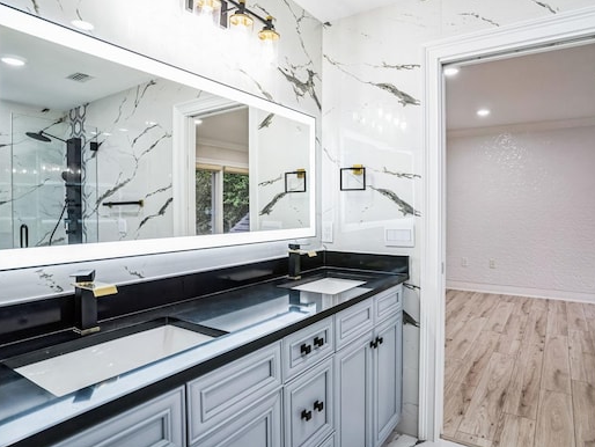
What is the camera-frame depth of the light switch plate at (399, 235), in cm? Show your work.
Edges: (384, 236), (414, 236)
Real span across the line of sight ≈ 17.6 cm
Span in pixels = 414 - 384 = 30 px
Focal length ≈ 380 px
Distance = focal length * real span / span in pixels = 380 * 17.6 / 30 = 222.9 cm
